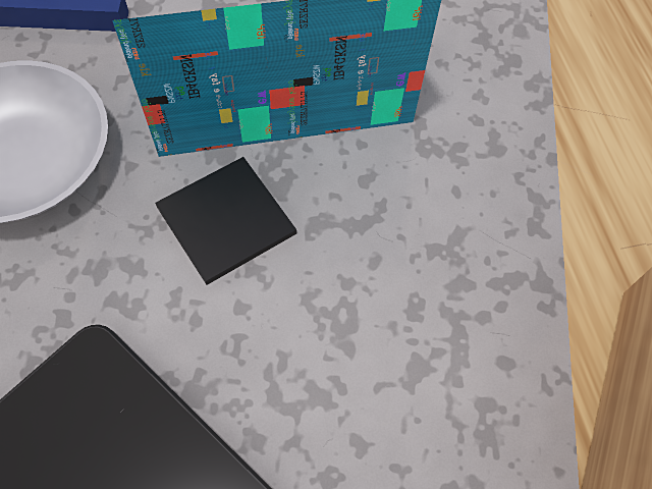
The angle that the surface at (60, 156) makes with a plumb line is 90°.
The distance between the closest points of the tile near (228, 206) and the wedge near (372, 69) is 10 mm.
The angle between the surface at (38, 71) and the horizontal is 61°.
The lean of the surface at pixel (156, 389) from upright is 89°.
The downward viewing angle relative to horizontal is 63°.
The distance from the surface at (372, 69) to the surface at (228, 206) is 94 mm.
